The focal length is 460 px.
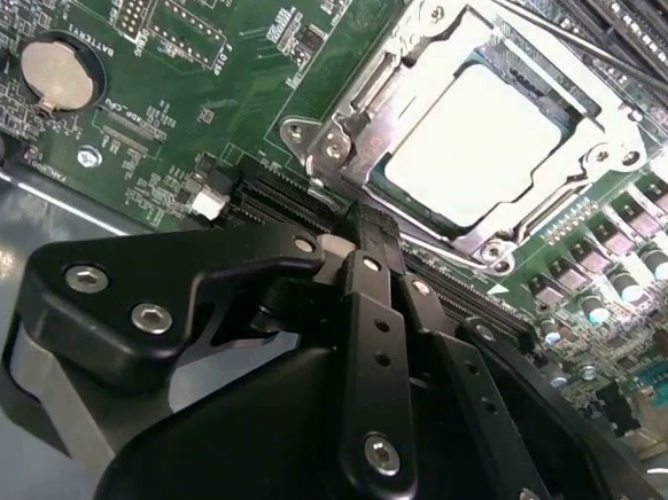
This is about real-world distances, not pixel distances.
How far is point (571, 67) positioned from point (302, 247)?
94mm

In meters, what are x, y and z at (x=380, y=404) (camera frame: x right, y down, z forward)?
(0.008, 0.025, 0.074)

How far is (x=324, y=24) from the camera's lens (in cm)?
12.8

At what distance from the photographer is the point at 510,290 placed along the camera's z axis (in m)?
0.19

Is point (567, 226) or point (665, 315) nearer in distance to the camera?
point (567, 226)

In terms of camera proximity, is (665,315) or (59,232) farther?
(665,315)

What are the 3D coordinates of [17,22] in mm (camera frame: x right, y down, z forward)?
(-90, -65, 129)

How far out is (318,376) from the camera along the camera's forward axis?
8.3 cm

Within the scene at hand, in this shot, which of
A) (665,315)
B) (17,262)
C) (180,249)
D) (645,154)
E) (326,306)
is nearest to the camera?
(180,249)

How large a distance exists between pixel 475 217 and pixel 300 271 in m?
0.08

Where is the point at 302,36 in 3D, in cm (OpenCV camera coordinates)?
(-0.9, -6.1, 13.0)

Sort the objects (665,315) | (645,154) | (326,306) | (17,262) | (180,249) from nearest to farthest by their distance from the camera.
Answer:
(180,249)
(326,306)
(645,154)
(17,262)
(665,315)

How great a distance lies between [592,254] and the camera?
16.6 cm

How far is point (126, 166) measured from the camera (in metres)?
0.16

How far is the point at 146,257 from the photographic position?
85 mm

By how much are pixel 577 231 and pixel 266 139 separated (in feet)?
0.39

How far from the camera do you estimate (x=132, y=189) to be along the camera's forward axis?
161 millimetres

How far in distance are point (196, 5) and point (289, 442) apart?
0.12 metres

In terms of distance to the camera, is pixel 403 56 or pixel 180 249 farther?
pixel 403 56

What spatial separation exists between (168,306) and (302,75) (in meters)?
0.09

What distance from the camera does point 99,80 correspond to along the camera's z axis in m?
0.14

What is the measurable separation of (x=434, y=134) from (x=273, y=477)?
0.11 meters

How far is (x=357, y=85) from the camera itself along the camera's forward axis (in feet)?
0.44
